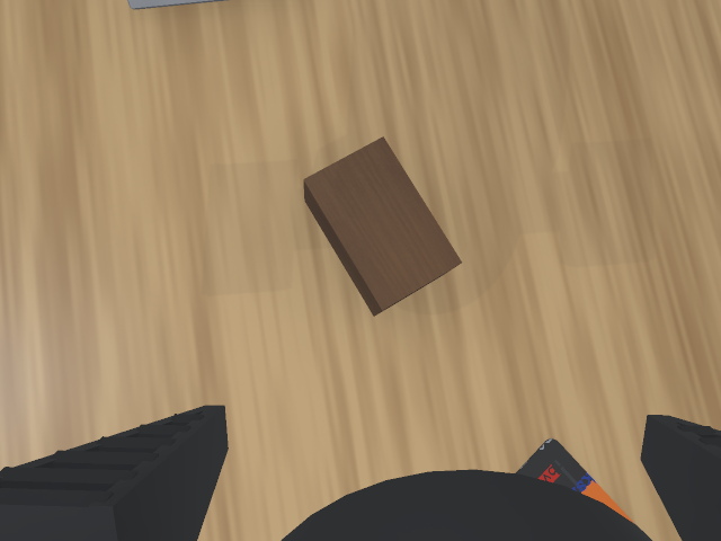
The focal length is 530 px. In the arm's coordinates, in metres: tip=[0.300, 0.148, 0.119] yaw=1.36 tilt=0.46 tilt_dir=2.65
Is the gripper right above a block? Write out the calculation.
Block: at (379, 225)
Going straight down, the gripper lands at: (389, 406)
Error right in the image ≈ -0.008 m
Error up in the image ≈ 0.060 m
Image right, in the arm's axes = (cos(yaw), sin(yaw)) = (cos(1.36), sin(1.36)) = (0.209, 0.978)
Image up, in the arm's axes = (-sin(yaw), cos(yaw)) = (-0.978, 0.209)
Move = error right × image right + error up × image up = -0.008 × (0.209, 0.978) + 0.060 × (-0.978, 0.209) = (-0.060, 0.005) m
New position = tip + move = (0.300, 0.148) + (-0.060, 0.005) = (0.240, 0.153) m
Distance to move = √((-0.060)² + 0.005²) = 0.060 m
Lined up (within 0.02 m)? 0.060 ≥ 0.02, so no
